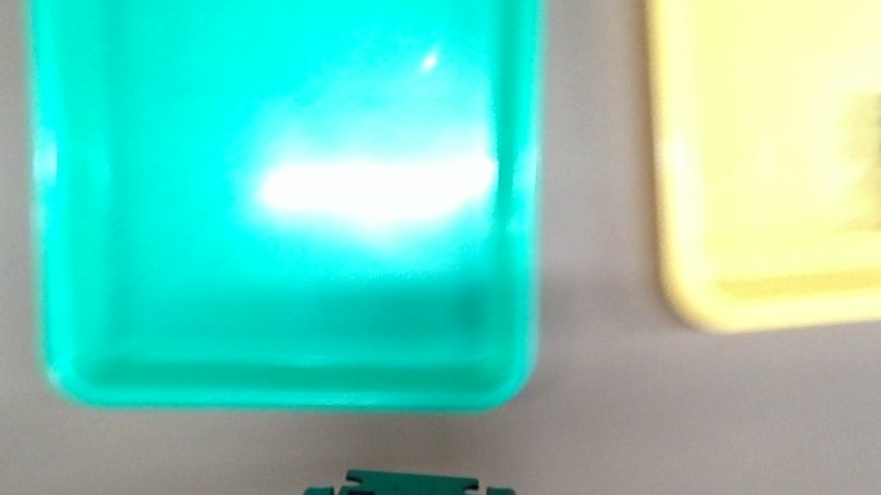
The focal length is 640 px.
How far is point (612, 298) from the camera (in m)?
0.36
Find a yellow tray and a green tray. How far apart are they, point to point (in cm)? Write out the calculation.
Yellow tray: at (777, 116), depth ≈ 34.8 cm
Green tray: at (280, 147), depth ≈ 34.0 cm
Difference in the image plane ≈ 27.3 cm
Depth difference = 34.8 - 34.0 = 0.8 cm
Straight-line distance = sqrt(difference in the image plane^2 + depth difference^2) = sqrt(27.3^2 + 0.8^2) = 27.3 cm
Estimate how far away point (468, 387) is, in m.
0.34
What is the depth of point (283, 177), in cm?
34.2
